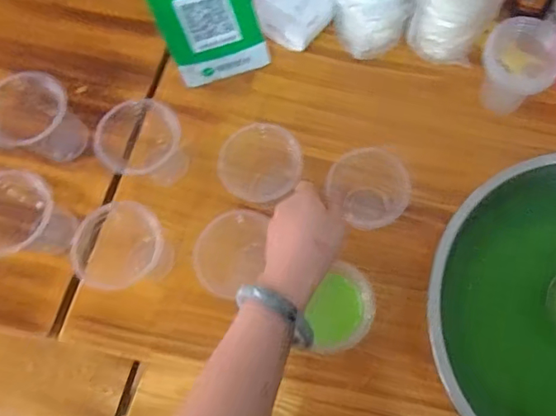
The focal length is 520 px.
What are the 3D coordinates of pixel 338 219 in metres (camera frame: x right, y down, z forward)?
(0.055, 0.009, 0.452)

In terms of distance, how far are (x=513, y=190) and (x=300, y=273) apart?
0.276 m

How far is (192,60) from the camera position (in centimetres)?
65.0

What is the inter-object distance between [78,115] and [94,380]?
0.429 m

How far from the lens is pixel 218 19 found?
24.09 inches

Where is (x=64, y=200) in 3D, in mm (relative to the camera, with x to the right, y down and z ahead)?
(-234, -13, 639)

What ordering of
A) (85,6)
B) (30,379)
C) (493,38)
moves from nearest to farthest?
1. (493,38)
2. (85,6)
3. (30,379)

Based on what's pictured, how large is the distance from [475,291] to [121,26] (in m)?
0.592

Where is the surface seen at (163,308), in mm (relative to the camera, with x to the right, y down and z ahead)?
(-120, 108, 616)

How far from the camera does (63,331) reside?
0.615 meters

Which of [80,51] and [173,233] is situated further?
[80,51]

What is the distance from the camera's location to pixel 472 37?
1.942 ft

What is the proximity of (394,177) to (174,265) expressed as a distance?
27.1cm

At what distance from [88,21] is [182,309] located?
1.396 feet

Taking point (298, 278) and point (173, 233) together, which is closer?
point (298, 278)

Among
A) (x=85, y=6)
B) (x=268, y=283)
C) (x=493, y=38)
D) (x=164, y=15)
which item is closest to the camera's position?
(x=268, y=283)

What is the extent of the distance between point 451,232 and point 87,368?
63.3 centimetres

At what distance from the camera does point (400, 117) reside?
0.620 meters

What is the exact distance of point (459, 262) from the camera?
21.37 inches

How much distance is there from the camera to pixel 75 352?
869 millimetres

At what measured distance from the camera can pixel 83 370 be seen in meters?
0.872

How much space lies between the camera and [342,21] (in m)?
0.648
